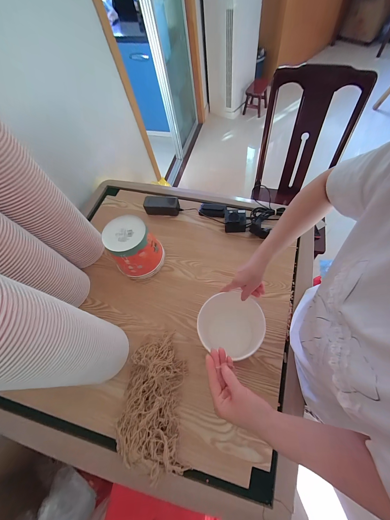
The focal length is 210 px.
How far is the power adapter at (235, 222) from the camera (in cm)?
77.6
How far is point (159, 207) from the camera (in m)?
0.79
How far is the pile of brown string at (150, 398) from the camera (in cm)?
53.8
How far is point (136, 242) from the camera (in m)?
0.61
